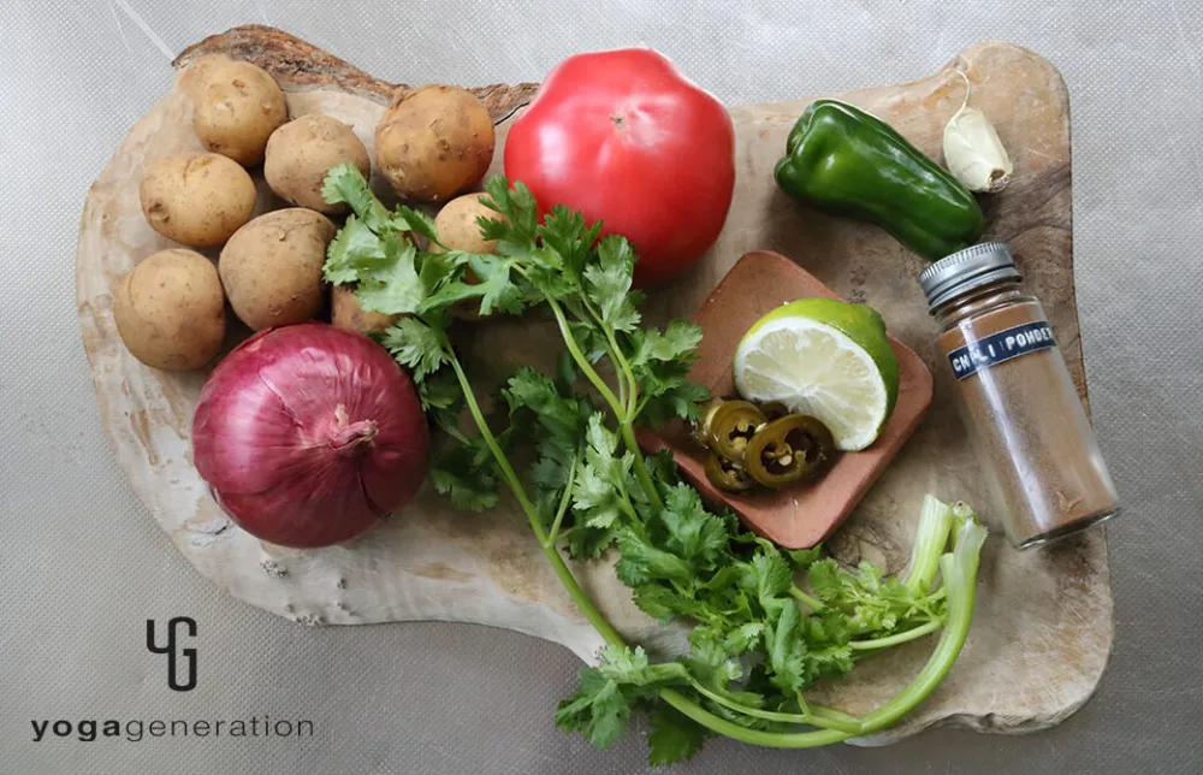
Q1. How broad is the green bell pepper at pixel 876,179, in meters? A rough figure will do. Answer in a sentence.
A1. From the image, the width of the green bell pepper at pixel 876,179 is estimated at 0.03 meters.

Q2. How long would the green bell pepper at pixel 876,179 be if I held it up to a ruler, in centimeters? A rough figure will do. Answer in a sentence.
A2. Measured end to end, the green bell pepper at pixel 876,179 is approximately 8 centimeters.

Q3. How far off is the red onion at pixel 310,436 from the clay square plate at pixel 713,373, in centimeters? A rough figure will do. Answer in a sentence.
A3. From the clay square plate at pixel 713,373 to the red onion at pixel 310,436 it is 15 centimeters.

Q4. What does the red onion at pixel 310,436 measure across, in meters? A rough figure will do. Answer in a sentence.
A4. Measured across, the red onion at pixel 310,436 comes to 0.08 meters.

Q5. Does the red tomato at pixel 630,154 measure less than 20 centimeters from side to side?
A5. yes

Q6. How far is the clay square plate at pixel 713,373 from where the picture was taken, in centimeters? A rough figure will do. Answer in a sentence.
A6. The depth of the clay square plate at pixel 713,373 is 44 centimeters.

